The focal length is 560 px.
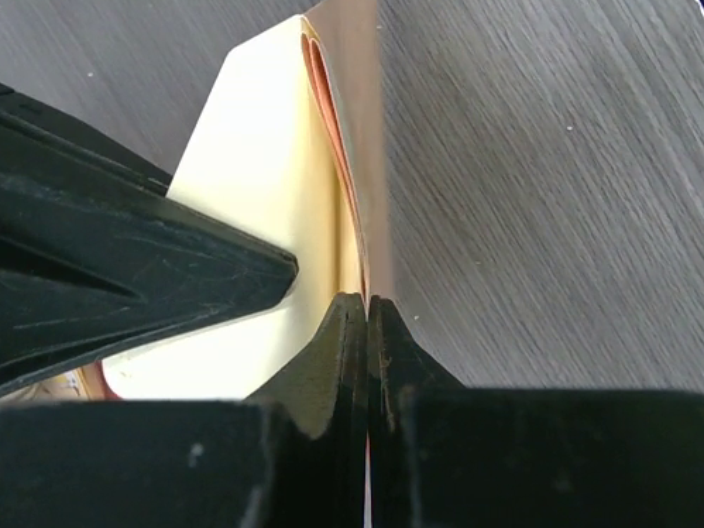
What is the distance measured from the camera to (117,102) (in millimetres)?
340

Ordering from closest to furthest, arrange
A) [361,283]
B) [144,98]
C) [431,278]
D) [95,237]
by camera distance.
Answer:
[95,237]
[361,283]
[431,278]
[144,98]

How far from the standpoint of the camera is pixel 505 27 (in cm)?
21.2

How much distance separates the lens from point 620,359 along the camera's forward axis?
24.4 centimetres

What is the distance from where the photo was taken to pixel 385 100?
250mm

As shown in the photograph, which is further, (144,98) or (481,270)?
(144,98)

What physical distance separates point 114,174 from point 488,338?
0.199m

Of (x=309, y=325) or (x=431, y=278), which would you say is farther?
(x=431, y=278)

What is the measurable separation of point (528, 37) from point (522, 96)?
0.023 m

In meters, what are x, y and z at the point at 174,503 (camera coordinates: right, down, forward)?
(-0.010, 0.013, 0.031)

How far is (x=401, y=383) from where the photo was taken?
86 millimetres

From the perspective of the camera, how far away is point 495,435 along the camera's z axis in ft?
0.108

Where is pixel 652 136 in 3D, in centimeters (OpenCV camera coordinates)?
(11.4, -4.8, 20.1)

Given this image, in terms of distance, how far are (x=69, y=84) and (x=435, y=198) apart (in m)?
0.255

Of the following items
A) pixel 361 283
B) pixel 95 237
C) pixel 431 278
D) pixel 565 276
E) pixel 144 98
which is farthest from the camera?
pixel 144 98

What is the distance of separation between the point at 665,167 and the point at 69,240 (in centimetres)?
20.1

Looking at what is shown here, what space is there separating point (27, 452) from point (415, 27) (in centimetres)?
23.1

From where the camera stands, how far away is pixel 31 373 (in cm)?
13.4

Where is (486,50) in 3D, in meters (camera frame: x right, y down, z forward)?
(0.055, -0.087, 0.219)

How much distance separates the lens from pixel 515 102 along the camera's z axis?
22.2 centimetres

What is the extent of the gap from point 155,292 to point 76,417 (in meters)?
0.104

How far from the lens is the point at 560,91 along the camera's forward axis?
211mm

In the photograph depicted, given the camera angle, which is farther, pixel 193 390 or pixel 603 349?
pixel 603 349
